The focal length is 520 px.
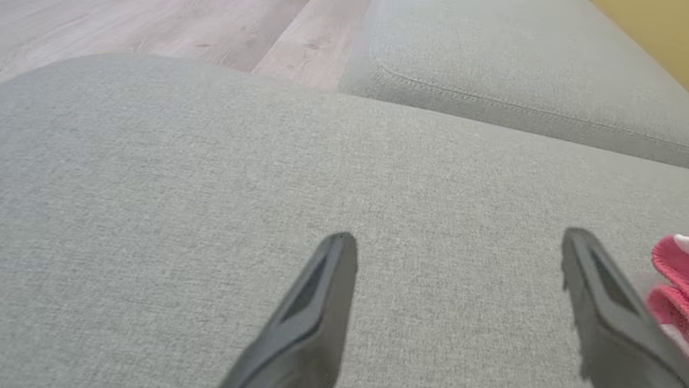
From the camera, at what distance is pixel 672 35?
0.946 metres

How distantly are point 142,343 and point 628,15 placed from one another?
131.5 centimetres

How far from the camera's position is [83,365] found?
21.7 cm

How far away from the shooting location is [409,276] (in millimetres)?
268

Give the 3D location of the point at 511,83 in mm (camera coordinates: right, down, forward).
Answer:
(211, -141, 642)

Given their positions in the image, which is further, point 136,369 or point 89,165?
point 89,165

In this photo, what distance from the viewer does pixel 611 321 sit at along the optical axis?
73 millimetres

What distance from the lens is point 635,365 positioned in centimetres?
6.7

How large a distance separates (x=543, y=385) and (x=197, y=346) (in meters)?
0.149

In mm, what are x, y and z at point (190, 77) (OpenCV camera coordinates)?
(-121, -94, 456)

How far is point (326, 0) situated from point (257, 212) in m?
1.903

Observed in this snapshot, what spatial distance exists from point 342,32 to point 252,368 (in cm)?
177.8

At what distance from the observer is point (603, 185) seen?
381 mm

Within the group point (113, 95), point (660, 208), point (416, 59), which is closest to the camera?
point (660, 208)

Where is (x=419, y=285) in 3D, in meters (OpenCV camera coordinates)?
(0.038, 0.047, 0.263)

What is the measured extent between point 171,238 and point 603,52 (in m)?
0.763

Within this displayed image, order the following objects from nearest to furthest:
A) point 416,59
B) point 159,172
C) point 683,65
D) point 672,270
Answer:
point 672,270 < point 159,172 < point 416,59 < point 683,65

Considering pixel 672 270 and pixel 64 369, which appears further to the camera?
pixel 672 270

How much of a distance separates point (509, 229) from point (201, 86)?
0.884 ft

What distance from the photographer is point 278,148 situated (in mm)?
363

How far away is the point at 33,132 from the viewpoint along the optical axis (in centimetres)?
35.5

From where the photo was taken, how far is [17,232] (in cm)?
27.4

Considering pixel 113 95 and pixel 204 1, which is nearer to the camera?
pixel 113 95
